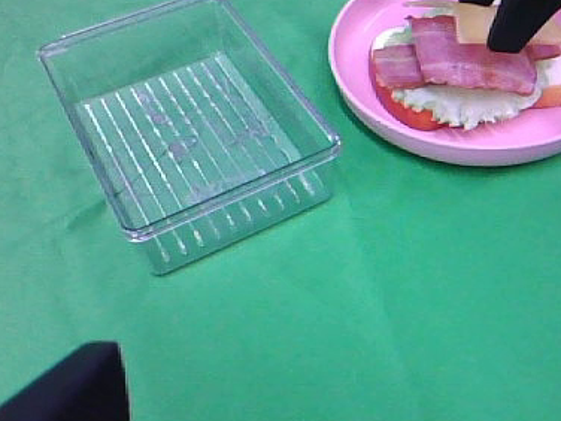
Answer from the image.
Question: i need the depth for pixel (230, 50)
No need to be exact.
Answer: 22 inches

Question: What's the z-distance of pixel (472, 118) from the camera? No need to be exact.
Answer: 19 inches

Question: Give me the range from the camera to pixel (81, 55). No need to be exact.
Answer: 21 inches

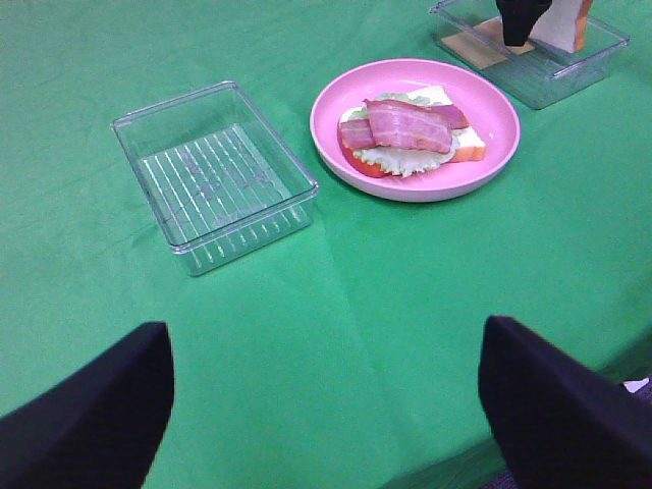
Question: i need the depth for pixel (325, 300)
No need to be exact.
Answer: 16 inches

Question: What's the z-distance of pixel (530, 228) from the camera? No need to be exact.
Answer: 18 inches

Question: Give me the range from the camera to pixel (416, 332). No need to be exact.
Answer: 15 inches

